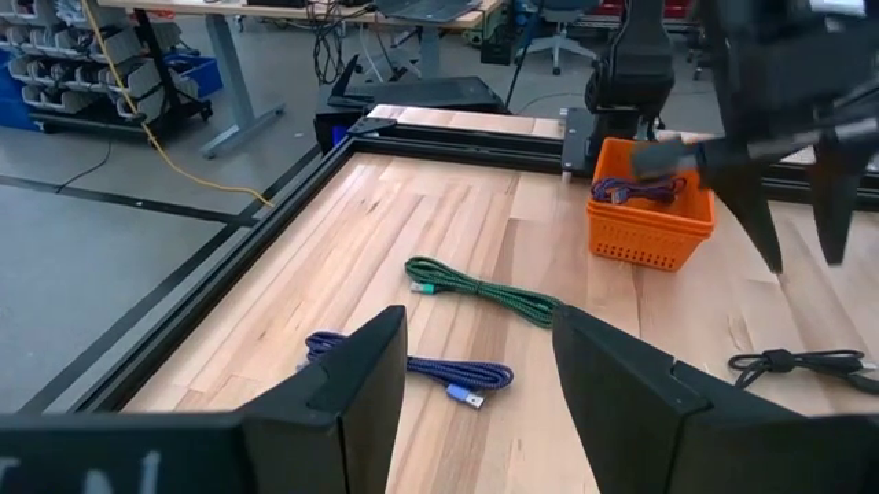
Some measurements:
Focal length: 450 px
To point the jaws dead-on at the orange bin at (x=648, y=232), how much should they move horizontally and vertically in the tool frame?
Right: 18.7 cm, down: 7.4 cm

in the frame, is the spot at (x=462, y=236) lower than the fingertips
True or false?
False

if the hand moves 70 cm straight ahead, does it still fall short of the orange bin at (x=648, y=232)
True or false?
False

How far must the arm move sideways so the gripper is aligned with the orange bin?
Right: 18.7 cm

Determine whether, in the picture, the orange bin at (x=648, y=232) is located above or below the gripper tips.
Above

